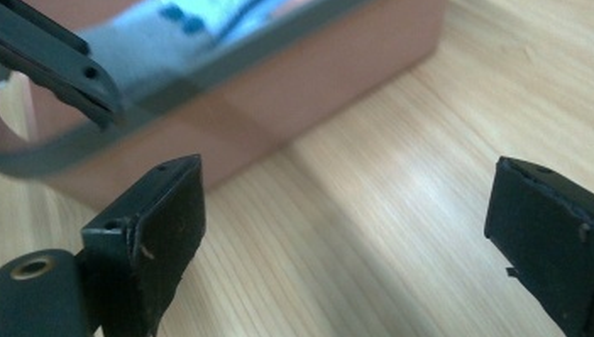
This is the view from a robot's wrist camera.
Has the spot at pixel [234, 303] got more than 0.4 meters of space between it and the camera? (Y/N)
N.
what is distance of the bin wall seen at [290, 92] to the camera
0.197 meters.
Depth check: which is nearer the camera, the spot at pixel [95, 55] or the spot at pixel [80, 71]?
The spot at pixel [80, 71].
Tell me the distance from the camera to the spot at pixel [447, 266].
0.172 meters.
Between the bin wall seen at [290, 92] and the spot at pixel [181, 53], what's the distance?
0.059 meters.
